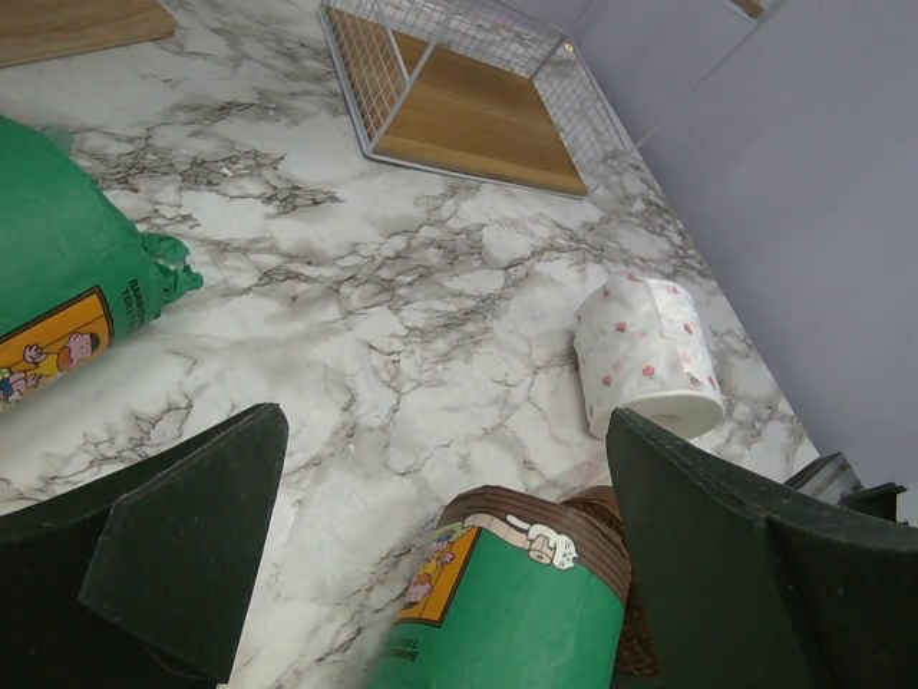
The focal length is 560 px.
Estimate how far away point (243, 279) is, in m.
0.380
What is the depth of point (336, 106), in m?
0.516
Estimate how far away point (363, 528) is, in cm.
34.5
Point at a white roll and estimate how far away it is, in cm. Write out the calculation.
Location: (639, 336)
Edge pixels: (580, 369), (704, 347)
Size in pixels = √((704 − 580)² + (369 − 347)²) = 126 px
Physical size ≈ 10.3 cm
Depth = focal length × physical size ÷ size in pixels = 560 × 10.3 ÷ 126 = 45.8 cm
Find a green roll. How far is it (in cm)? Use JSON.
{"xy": [514, 603], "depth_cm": 26.8}
